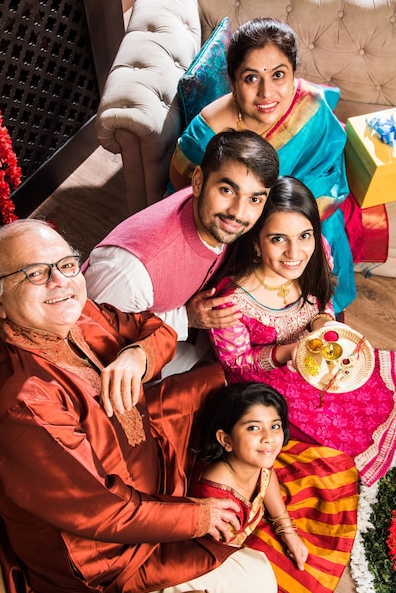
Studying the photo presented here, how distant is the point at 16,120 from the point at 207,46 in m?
1.01

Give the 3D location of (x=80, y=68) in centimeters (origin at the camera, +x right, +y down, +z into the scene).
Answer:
(-61, -117, 291)

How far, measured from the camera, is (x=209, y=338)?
2023 millimetres

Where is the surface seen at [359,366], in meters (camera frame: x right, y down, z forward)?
(0.51, 0.22, 1.80)

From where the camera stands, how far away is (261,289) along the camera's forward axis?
1.87 m

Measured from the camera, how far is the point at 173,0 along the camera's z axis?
7.78 feet

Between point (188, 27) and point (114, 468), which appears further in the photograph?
point (188, 27)

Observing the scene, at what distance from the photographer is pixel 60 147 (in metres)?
3.00

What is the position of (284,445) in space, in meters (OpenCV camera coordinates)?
(0.29, 0.51, 1.93)

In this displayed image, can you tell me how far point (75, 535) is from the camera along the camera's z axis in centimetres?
132

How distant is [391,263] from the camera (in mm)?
2581

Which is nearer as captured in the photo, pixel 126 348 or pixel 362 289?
pixel 126 348

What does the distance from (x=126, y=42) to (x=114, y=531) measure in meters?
1.88

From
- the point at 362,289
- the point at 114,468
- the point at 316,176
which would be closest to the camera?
the point at 114,468

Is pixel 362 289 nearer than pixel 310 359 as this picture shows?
No

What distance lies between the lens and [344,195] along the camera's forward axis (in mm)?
2191

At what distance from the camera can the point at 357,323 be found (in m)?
2.54

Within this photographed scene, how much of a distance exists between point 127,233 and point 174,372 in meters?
0.56

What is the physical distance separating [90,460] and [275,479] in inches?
30.8

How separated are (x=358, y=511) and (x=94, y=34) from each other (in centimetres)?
251

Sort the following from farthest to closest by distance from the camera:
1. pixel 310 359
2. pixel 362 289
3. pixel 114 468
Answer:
1. pixel 362 289
2. pixel 310 359
3. pixel 114 468

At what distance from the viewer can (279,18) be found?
243 centimetres

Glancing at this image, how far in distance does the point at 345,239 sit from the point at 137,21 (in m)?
1.25
